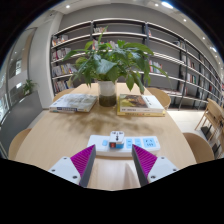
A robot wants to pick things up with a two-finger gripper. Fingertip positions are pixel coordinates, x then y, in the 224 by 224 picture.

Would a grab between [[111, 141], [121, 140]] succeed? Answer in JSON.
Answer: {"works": false, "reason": "too_narrow"}

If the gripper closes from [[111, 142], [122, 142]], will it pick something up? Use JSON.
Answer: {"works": false, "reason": "too_narrow"}

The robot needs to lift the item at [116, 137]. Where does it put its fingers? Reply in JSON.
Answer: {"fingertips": [[105, 141], [127, 141]]}

